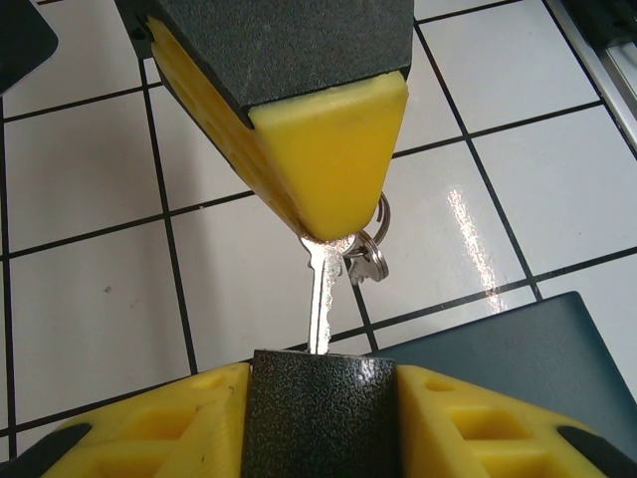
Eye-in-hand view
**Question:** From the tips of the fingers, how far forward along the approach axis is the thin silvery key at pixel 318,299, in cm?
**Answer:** Around 1.1 cm forward.

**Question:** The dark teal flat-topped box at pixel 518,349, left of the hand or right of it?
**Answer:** Easy: right.

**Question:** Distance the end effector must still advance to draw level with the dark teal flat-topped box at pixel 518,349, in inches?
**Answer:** 3.7 in along the approach axis.

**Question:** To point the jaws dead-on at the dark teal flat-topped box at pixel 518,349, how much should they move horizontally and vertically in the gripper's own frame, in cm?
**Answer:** You'd move 10.6 cm right and 7.2 cm down.

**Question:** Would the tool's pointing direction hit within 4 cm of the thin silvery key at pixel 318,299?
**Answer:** Yes

